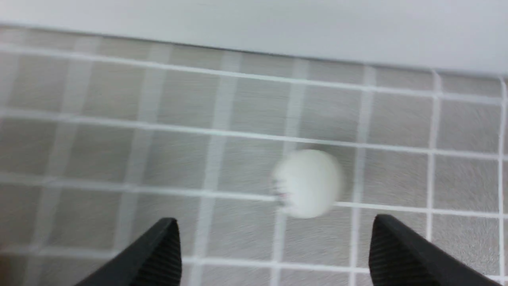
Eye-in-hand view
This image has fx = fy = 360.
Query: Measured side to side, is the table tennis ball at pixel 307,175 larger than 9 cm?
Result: no
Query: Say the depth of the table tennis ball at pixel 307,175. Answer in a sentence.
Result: The distance between the lens and the table tennis ball at pixel 307,175 is 22.8 cm.
